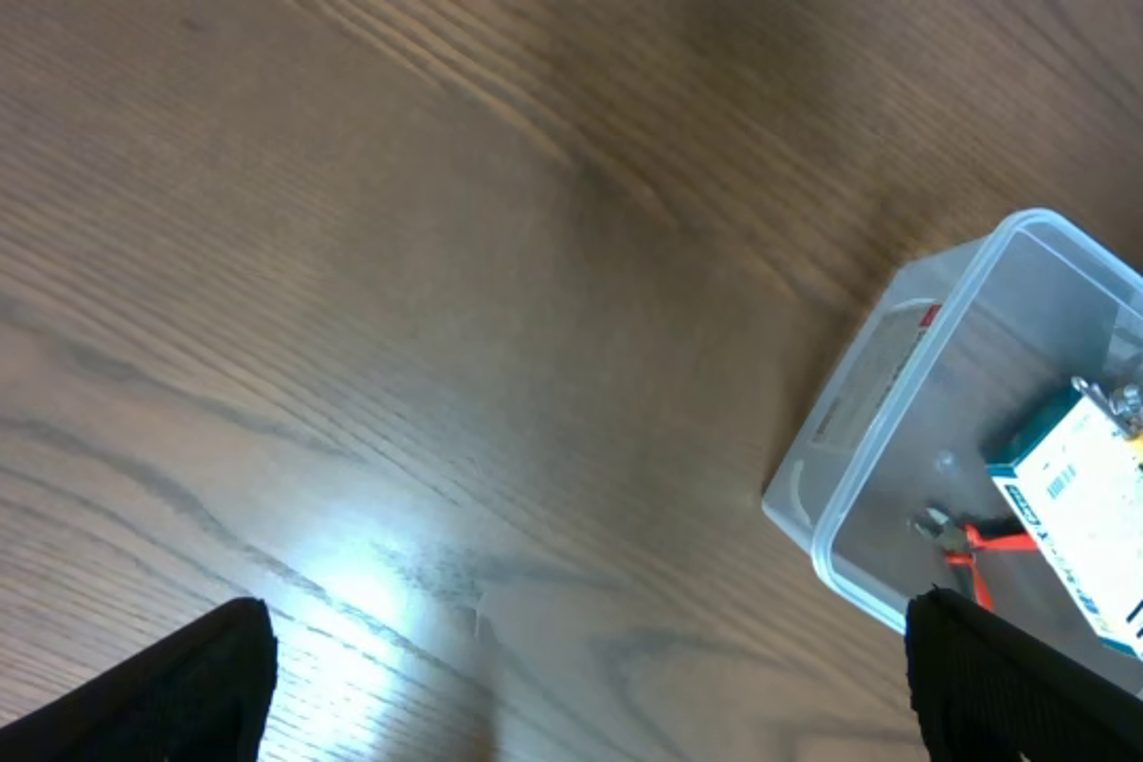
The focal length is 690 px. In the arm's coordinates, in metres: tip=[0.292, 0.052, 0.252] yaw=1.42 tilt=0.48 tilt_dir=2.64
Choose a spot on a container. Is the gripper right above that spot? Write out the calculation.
Container: pixel (1021, 310)
Going straight down, the gripper lands at: (523, 441)
Gap right in the image ≈ 0.281 m
Gap up in the image ≈ 0.073 m
Image right, in the arm's axes = (cos(yaw), sin(yaw)) = (cos(1.42), sin(1.42)) = (0.150, 0.989)
Image up, in the arm's axes = (-sin(yaw), cos(yaw)) = (-0.989, 0.150)
Move = gap right × image right + gap up × image up = 0.281 × (0.150, 0.989) + 0.073 × (-0.989, 0.150) = (-0.030, 0.289) m
Target = tip + move = (0.292, 0.052) + (-0.030, 0.289) = (0.262, 0.341) m
Distance to move = √((-0.030)² + 0.289²) = 0.291 m
Lined up (within 0.02 m)? 0.291 ≥ 0.02, so no
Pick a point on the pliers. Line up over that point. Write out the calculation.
Pliers: pixel (955, 536)
Going straight down, the gripper lands at: (523, 441)
Gap right in the image ≈ 0.244 m
Gap up in the image ≈ -0.056 m
Image right, in the arm's axes = (cos(yaw), sin(yaw)) = (cos(1.42), sin(1.42)) = (0.150, 0.989)
Image up, in the arm's axes = (-sin(yaw), cos(yaw)) = (-0.989, 0.150)
Move = gap right × image right + gap up × image up = 0.244 × (0.150, 0.989) + (-0.056) × (-0.989, 0.150) = (0.092, 0.233) m
Target = tip + move = (0.292, 0.052) + (0.092, 0.233) = (0.384, 0.285) m
Distance to move = √(0.092² + 0.233²) = 0.251 m
Already lined up (within 0.02 m)? 0.251 ≥ 0.02, so no
